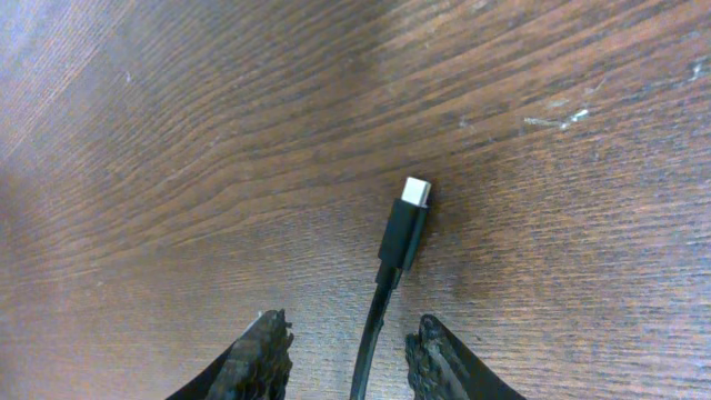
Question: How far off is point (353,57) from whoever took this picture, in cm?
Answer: 10.9 cm from the camera.

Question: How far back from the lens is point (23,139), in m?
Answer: Point (23,139) sits about 0.269 m away.

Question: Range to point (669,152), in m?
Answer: The depth is 0.074 m.

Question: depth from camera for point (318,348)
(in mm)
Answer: About 140 mm from the camera.

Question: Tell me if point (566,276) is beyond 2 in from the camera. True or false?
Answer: true

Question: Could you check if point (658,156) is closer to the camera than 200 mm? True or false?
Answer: true

